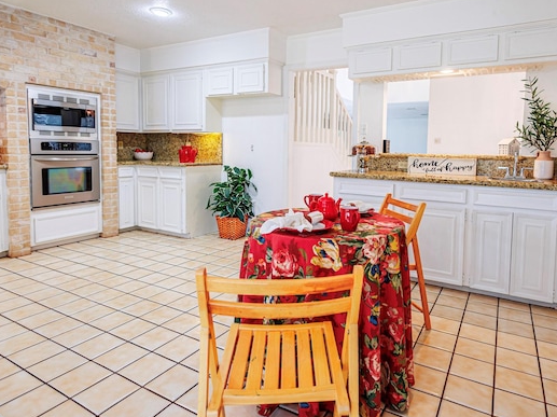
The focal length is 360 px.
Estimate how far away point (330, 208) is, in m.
1.896
